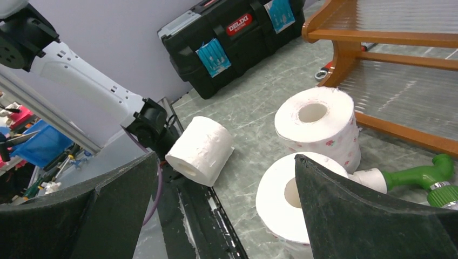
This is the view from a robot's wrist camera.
(1) After img = np.flipud(img), which side of the white paper towel roll at (197, 156) is the plain white roll at (315, 120) on, right or left?
Solution: right
(2) To have a horizontal scan of the image reach the white paper towel roll at (197, 156) only after the plain white roll at (315, 120), should it begin at the right or left edge?
Solution: right
